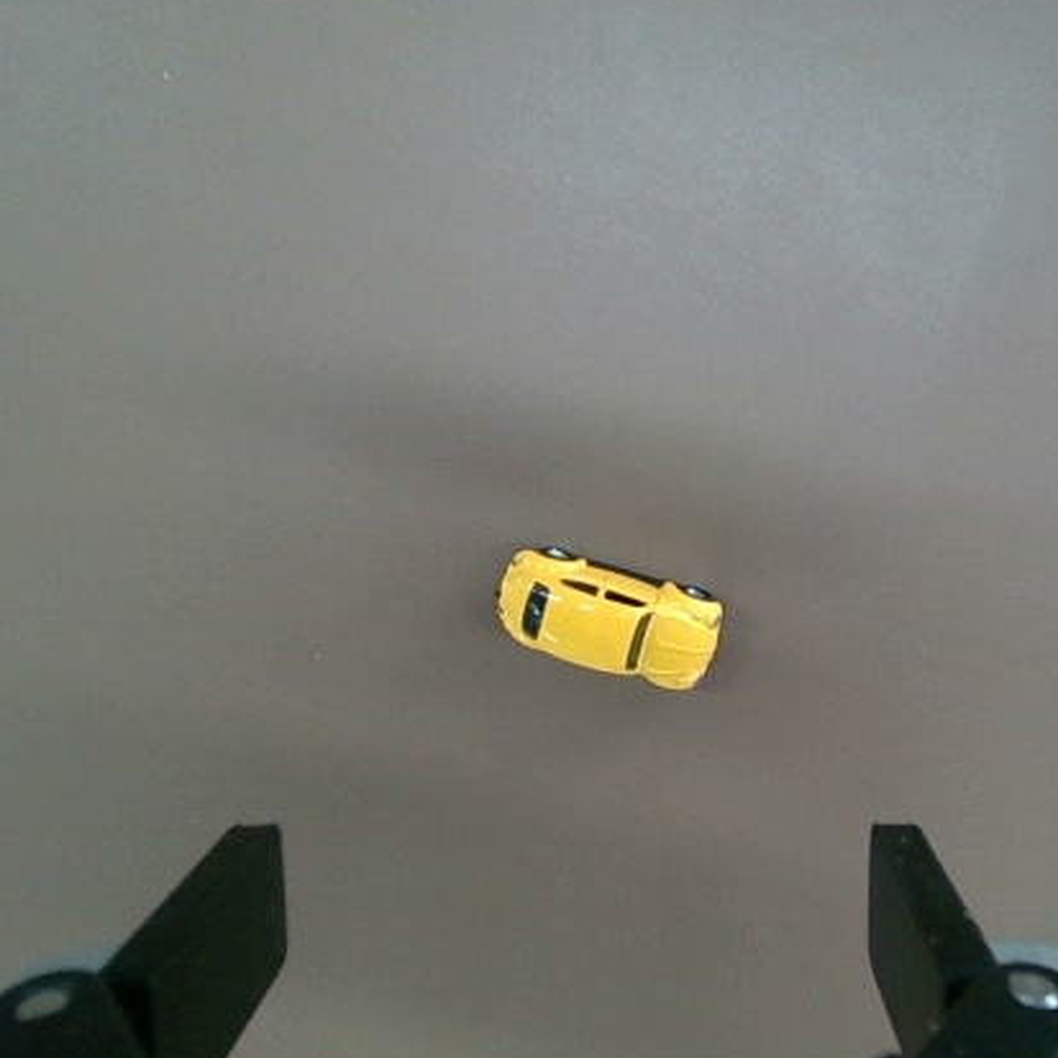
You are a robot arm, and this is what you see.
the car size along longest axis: 10.5 centimeters.
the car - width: 4.8 centimeters.
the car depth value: 45.2 centimeters.
